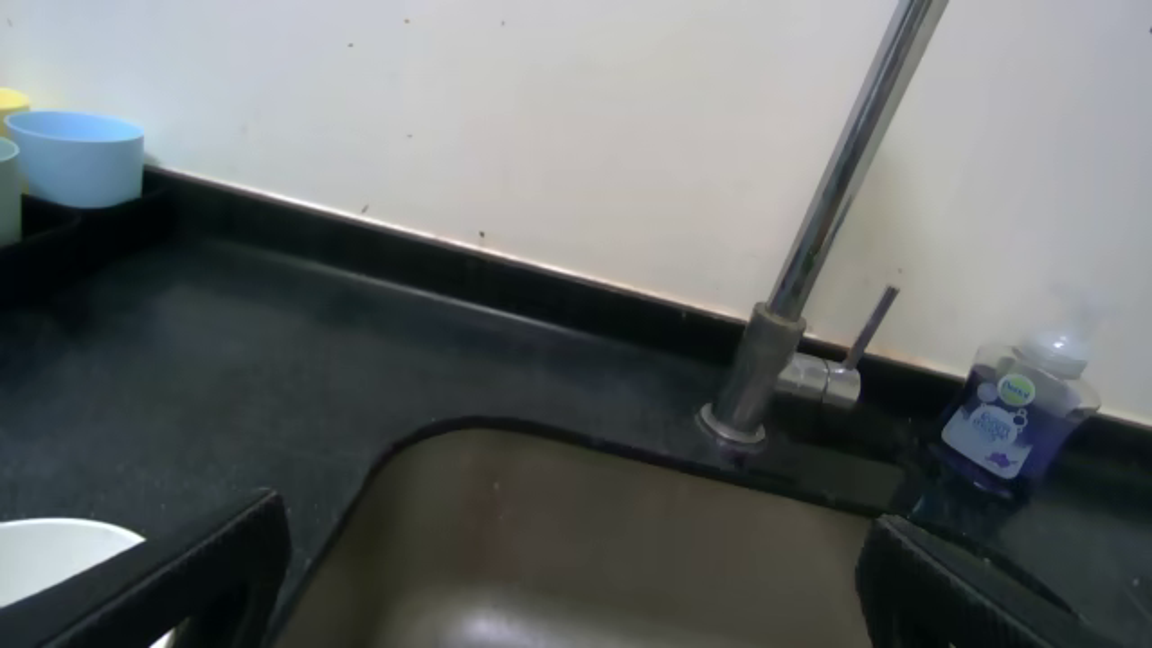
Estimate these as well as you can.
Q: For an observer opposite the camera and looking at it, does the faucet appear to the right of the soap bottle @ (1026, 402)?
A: Yes.
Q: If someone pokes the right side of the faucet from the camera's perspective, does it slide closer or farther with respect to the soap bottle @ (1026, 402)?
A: Farther.
